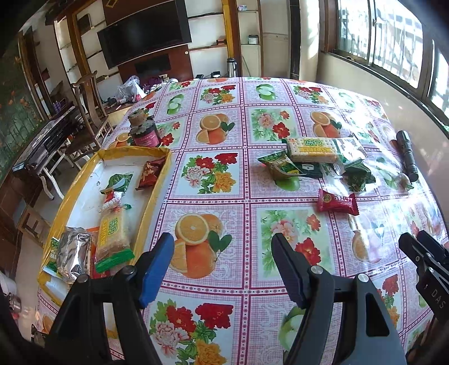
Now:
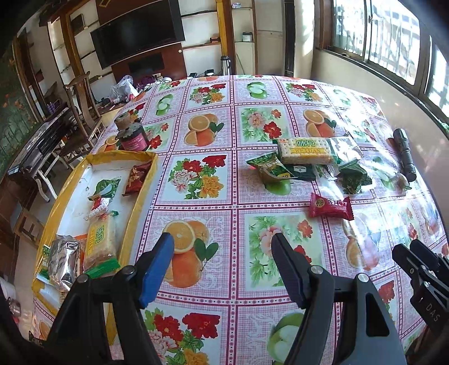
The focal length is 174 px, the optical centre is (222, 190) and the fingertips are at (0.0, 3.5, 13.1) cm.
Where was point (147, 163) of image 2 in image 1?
[161, 159]
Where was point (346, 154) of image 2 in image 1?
[351, 153]
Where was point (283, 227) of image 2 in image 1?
[292, 220]
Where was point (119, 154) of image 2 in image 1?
[131, 150]
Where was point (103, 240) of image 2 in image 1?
[117, 231]
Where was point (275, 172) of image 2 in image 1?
[285, 169]
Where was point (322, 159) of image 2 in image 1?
[329, 157]
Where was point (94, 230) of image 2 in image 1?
[106, 222]
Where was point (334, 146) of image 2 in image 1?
[340, 146]
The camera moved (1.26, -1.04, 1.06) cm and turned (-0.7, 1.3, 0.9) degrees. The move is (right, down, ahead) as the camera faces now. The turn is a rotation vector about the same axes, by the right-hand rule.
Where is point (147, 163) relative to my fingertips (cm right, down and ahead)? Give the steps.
Match in image 1: (161, 159)
Lens distortion: small
Corrected for the turn = (161, 159) rotated by (0.7, -1.3, -0.9) degrees = (156, 158)
Shift in x = 156 − 147 = 9 px, too small to triangulate
Estimated depth ≈ 26.2 cm
Right of the camera ≈ -12.3 cm
Down from the camera ≈ -4.3 cm
From the fingertips = (right, down, depth) − fingertips = (-12.3, -4.3, 26.2) − (0.0, 3.5, 13.1) = (-12.3, -7.8, 13.1) cm
Between the fingers? no
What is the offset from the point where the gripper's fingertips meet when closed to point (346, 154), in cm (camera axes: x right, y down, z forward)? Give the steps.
Match in image 1: (351, 153)
Lens distortion: too large to triangulate
Estimated depth ≈ 24.3 cm
Right of the camera ≈ 21.6 cm
Down from the camera ≈ -6.3 cm
From the fingertips = (right, down, depth) − fingertips = (21.6, -6.3, 24.3) − (0.0, 3.5, 13.1) = (21.6, -9.8, 11.2) cm
Between the fingers? no
